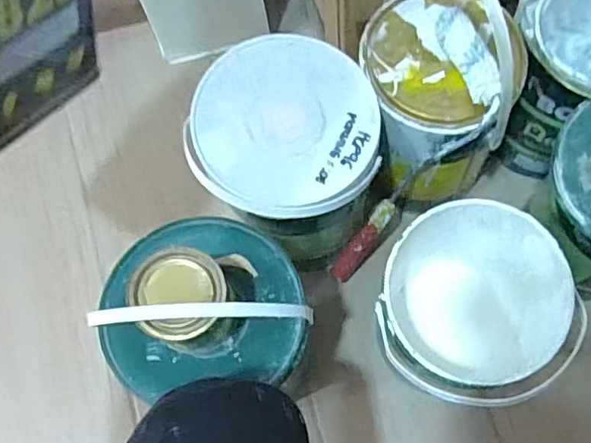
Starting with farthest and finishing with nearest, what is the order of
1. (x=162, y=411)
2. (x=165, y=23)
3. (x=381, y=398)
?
(x=165, y=23)
(x=381, y=398)
(x=162, y=411)

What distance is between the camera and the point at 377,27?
58.6cm

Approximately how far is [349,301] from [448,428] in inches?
7.51

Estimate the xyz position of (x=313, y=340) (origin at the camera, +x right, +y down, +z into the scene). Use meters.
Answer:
(0.024, 0.145, 0.679)

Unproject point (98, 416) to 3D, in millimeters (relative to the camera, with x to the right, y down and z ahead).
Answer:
(-231, 234, 685)

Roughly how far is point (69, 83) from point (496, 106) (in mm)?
356

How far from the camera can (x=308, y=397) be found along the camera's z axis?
0.662 metres

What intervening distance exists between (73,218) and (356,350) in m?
0.390

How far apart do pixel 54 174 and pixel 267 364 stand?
448mm

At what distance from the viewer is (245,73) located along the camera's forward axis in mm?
559

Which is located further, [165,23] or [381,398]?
[165,23]

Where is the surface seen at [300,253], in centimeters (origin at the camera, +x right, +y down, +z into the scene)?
(0.7, 3.7, 61.1)

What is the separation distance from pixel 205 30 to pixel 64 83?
33.4 cm

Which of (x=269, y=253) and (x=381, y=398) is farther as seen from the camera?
(x=381, y=398)

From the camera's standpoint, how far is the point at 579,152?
20.04 inches

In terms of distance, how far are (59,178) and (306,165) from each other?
394mm

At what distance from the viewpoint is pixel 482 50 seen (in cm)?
53.5

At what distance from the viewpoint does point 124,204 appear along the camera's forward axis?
2.497 ft

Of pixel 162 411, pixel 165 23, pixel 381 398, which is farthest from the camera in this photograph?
pixel 165 23

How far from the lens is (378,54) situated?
57.6cm

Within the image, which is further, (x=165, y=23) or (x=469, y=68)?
(x=165, y=23)

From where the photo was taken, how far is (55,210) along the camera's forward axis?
2.512 feet

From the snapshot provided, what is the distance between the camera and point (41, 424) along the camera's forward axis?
26.83 inches
